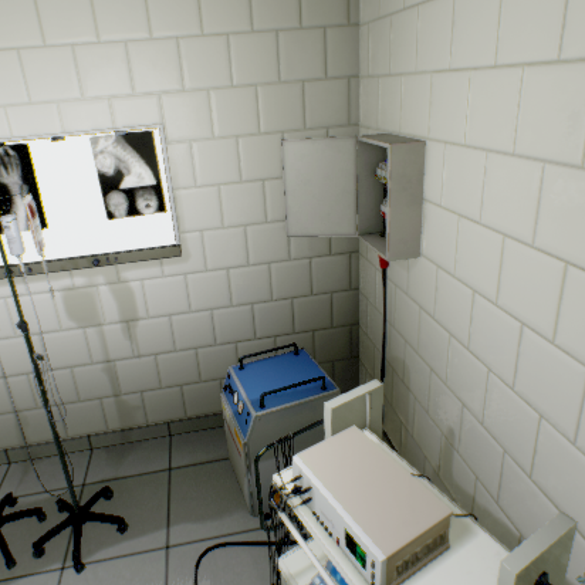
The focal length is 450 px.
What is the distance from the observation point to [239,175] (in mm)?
2440

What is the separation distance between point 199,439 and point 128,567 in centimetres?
85

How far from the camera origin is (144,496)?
2.60m

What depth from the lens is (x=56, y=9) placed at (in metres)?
1.92

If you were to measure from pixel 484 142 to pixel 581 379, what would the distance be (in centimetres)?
76

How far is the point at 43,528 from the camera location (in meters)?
2.42

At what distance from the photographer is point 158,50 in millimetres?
2093

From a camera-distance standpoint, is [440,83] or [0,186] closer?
[440,83]

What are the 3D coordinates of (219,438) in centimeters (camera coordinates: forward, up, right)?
(299, -92, -49)

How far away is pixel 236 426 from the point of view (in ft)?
7.45

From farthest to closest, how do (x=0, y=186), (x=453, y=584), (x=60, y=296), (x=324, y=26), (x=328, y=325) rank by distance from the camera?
1. (x=328, y=325)
2. (x=60, y=296)
3. (x=324, y=26)
4. (x=0, y=186)
5. (x=453, y=584)

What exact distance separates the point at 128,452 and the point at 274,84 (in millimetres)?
2377

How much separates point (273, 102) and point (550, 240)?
1.56 meters

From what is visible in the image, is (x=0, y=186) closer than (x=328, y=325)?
Yes

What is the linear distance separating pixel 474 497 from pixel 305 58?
84.6 inches

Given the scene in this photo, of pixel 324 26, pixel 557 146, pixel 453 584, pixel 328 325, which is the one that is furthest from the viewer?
pixel 328 325

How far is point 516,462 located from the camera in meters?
1.65

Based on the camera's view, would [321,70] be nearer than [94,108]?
No

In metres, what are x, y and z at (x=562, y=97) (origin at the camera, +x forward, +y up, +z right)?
(1.17, 0.50, 0.68)

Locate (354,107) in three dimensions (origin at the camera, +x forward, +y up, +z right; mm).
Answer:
(2434, 1018, 329)

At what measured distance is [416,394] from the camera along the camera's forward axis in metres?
2.33

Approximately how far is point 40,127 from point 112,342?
1.27 meters

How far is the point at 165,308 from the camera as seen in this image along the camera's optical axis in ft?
8.74
